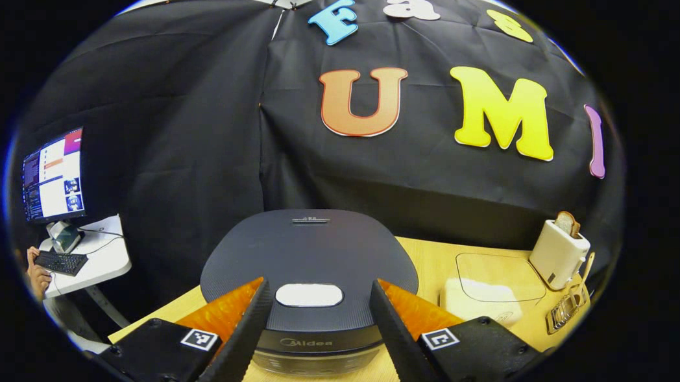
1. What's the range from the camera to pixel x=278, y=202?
about 80.6 centimeters
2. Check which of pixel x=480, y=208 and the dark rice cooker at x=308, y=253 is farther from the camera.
pixel x=480, y=208
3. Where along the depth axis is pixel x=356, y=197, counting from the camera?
about 63.2 centimeters
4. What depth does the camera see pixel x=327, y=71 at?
about 65.3 centimeters
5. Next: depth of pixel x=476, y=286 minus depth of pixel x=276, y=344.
about 17.0 centimeters
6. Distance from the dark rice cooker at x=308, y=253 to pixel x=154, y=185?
about 73.8 centimeters
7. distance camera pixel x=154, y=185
about 52.8 centimeters
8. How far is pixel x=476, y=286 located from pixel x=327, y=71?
about 84.6 centimeters
